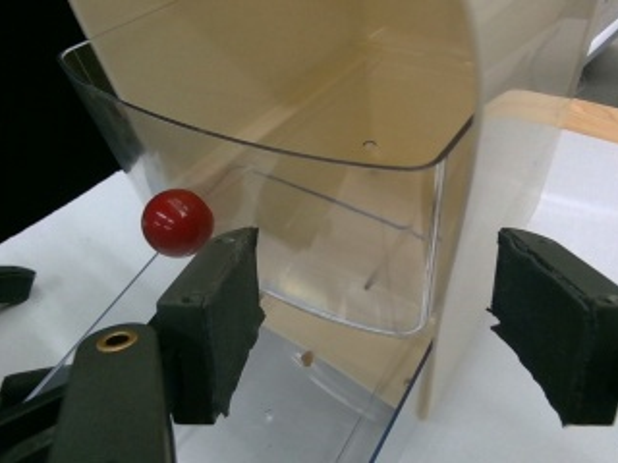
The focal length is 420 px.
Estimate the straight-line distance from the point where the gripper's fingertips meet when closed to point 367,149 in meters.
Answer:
0.162

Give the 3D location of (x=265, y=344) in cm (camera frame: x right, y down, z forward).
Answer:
(-2.4, 6.3, 23.7)

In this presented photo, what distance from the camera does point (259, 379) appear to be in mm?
224

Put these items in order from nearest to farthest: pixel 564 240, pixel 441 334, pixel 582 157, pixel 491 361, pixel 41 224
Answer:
1. pixel 441 334
2. pixel 491 361
3. pixel 564 240
4. pixel 582 157
5. pixel 41 224

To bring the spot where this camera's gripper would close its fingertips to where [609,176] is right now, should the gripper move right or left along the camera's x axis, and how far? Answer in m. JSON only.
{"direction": "right", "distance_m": 0.198}

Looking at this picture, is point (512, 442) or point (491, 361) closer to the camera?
point (512, 442)

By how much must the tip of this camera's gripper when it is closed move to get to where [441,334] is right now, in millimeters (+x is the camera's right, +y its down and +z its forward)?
(19, 22, 2)

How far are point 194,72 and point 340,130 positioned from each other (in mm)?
98

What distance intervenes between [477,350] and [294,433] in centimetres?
10.2

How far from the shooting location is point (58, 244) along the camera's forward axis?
324 mm

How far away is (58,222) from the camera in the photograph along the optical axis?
0.340 metres

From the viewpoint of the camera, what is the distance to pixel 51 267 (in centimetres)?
30.8

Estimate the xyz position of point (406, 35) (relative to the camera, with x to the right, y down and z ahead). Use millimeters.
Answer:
(59, -119, 250)

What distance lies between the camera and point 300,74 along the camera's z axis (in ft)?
0.737

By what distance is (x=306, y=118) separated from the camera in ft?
0.756

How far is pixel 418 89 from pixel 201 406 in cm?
23.0

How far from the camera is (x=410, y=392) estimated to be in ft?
0.671

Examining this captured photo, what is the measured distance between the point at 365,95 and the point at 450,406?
7.23 inches

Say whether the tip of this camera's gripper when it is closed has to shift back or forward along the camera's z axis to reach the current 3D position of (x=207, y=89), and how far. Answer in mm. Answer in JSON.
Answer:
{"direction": "forward", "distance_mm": 72}

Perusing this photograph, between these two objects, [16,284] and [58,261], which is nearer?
[16,284]

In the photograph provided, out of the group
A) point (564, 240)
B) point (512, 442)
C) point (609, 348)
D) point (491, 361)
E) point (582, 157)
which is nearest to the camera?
point (609, 348)

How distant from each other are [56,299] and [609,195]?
1.233ft

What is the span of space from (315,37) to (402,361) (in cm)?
17.9

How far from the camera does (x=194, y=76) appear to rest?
0.177 metres

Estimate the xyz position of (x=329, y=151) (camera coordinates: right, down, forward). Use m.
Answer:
(0.012, -0.046, 0.242)

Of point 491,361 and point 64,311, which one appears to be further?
point 64,311

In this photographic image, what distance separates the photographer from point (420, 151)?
0.252 metres
